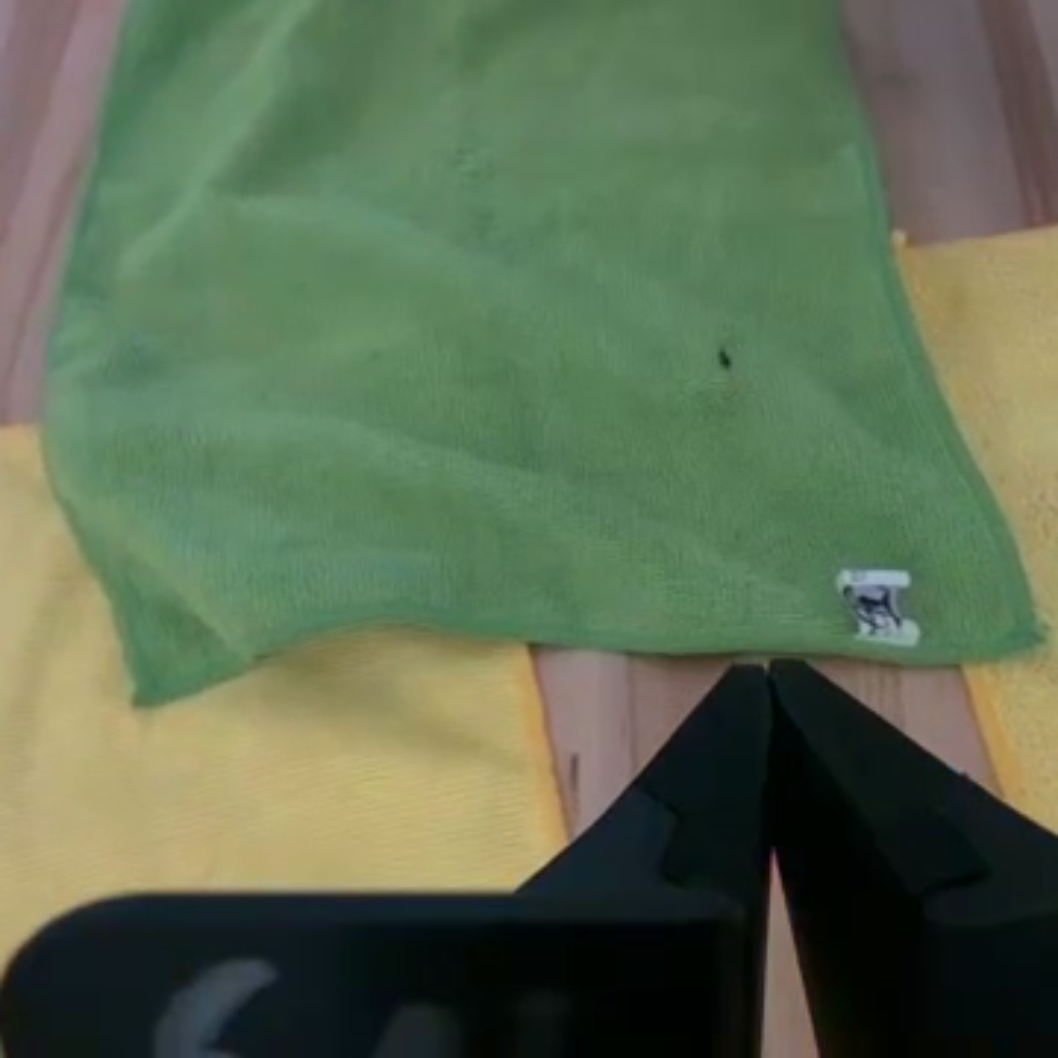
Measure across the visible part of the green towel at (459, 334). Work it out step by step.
Physical size ~ 29.1 cm
Edge pixels: (49, 356), (907, 312)
Apparent size = sqrt((907 - 49)**2 + (356 - 312)**2) = 859 px
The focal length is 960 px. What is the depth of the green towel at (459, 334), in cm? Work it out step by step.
Distance = focal length * physical size / apparent size = 960 * 29.1 / 859 = 32.5 cm
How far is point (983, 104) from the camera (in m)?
0.364
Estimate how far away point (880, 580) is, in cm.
27.5
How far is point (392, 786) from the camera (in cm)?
26.3
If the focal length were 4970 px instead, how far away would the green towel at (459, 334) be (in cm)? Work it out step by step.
Distance = focal length * physical size / apparent size = 4970 * 29.1 / 859 = 168.4 cm
